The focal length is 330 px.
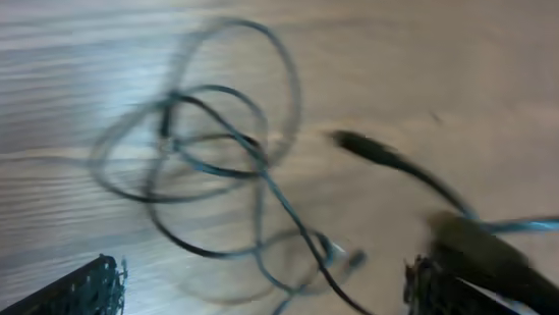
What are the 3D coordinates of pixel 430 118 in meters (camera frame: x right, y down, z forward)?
(0.203, -0.052, 0.452)

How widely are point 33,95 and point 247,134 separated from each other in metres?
0.170

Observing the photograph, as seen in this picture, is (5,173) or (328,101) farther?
(328,101)

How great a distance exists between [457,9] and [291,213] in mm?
372

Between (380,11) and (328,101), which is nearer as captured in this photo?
(328,101)

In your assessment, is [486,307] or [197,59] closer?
[486,307]

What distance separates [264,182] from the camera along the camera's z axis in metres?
0.328

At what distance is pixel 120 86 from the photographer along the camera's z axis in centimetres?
25.5

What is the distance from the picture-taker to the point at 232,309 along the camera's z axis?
32.1cm

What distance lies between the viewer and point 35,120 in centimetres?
22.8

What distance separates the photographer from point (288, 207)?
0.345 meters

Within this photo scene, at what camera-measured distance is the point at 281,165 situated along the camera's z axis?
1.103ft

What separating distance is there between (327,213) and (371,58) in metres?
0.186

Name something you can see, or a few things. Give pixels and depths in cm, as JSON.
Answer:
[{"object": "dark plug", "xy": [359, 145], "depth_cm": 39.0}]

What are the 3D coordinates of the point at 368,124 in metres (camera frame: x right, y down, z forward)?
(0.104, -0.038, 0.394)

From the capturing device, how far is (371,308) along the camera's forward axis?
42.3 cm

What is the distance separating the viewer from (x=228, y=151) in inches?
12.04

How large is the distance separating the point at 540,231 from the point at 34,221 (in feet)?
2.642
